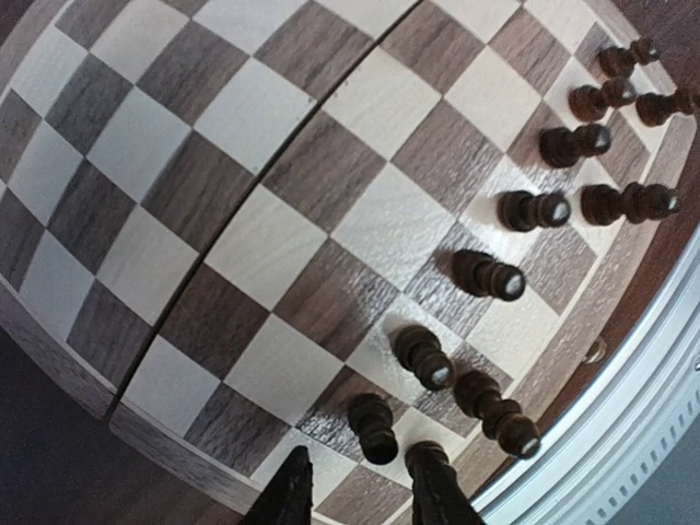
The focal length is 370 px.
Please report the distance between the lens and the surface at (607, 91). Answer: Depth: 10.0 cm.
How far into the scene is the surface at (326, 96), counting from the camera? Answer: Roughly 10.9 cm from the viewpoint.
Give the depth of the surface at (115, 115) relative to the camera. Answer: 10.0 cm.
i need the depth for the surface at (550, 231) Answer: Depth: 12.5 cm.
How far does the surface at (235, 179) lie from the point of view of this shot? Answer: The surface at (235, 179) sits about 10.8 cm away.
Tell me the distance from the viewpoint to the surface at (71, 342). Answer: Its depth is about 10.7 cm.
